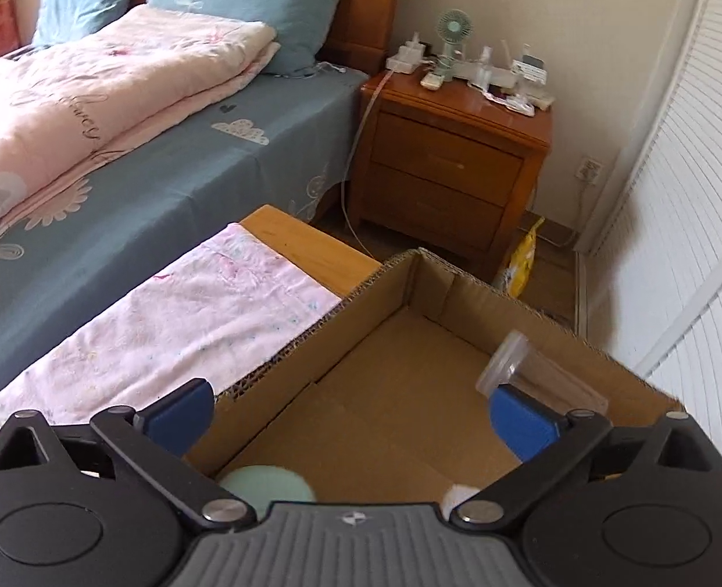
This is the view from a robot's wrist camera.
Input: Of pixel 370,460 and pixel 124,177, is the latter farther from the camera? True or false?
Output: True.
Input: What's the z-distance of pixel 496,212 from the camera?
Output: 105.6 cm.
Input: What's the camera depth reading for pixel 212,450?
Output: 22.6 cm.
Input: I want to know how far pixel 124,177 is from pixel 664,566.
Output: 75.5 cm.
